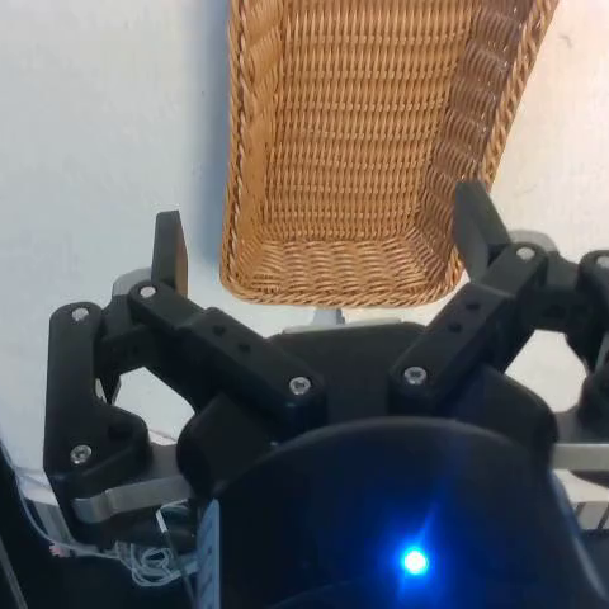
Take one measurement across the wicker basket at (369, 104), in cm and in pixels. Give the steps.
Physical size: about 18.5 cm
Edge pixels: (231, 145), (500, 155)
Size in pixels = sqrt((500 - 231)^2 + (155 - 145)^2) = 269 px
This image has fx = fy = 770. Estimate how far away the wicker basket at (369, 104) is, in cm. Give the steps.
Distance from the camera = focal length * physical size / size in pixels = 770 * 18.5 / 269 = 53.0 cm
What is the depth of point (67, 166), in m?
0.613
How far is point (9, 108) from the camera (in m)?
0.576
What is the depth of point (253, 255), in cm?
63.4
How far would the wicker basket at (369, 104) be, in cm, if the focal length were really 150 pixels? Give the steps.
Distance from the camera = focal length * physical size / size in pixels = 150 * 18.5 / 269 = 10.3 cm
